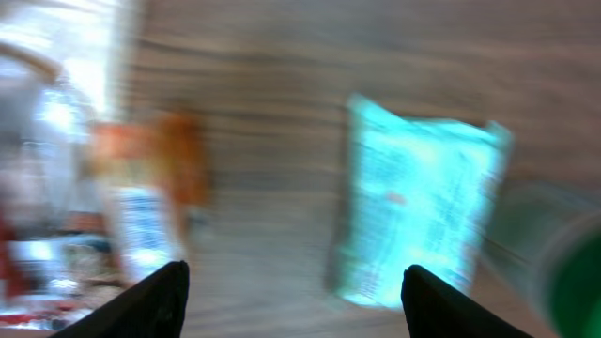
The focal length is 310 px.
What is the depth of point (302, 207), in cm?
18.4
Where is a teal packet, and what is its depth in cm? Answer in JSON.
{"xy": [426, 163], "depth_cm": 17.5}
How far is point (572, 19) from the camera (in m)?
0.159
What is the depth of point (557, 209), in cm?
18.8
